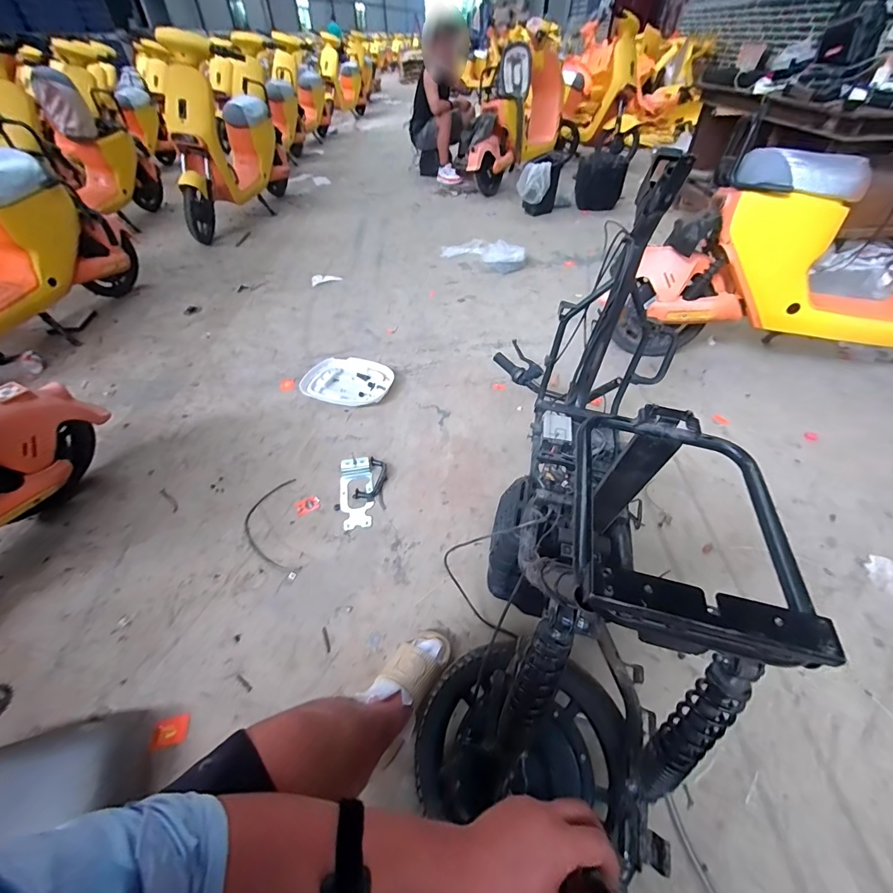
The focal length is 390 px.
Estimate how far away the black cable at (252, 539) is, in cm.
116.6
